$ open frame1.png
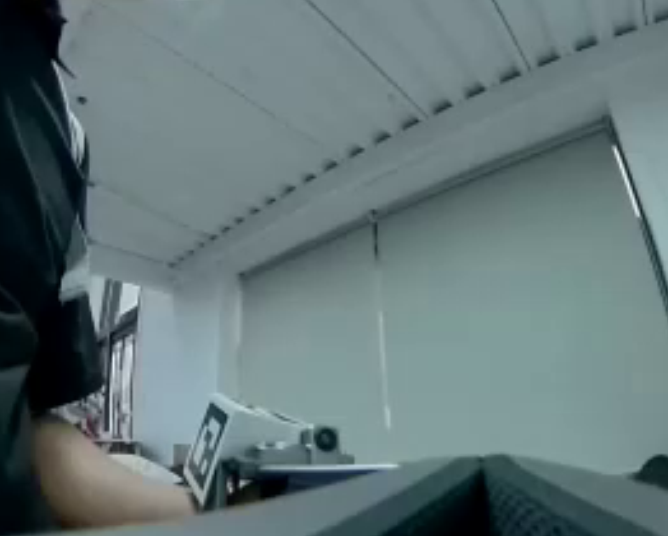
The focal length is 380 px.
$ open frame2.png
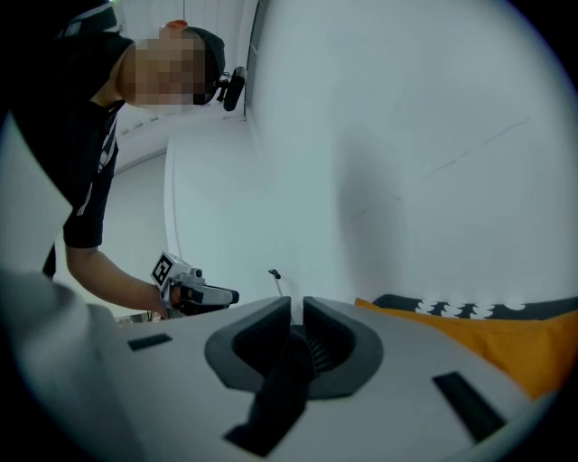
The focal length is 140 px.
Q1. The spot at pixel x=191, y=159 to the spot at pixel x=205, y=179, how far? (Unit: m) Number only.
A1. 0.34

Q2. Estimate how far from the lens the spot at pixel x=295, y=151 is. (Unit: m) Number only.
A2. 0.72

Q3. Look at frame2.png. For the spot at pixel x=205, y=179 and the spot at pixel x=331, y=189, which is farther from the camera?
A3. spot at pixel x=205, y=179

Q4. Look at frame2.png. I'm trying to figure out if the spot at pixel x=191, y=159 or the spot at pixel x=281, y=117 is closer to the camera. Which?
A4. spot at pixel x=281, y=117

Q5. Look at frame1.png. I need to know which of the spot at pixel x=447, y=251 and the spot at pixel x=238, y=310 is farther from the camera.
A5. spot at pixel x=238, y=310

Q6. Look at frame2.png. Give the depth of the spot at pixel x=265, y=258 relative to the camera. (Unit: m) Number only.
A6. 1.16

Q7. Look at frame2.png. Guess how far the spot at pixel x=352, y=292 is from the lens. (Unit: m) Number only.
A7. 0.54

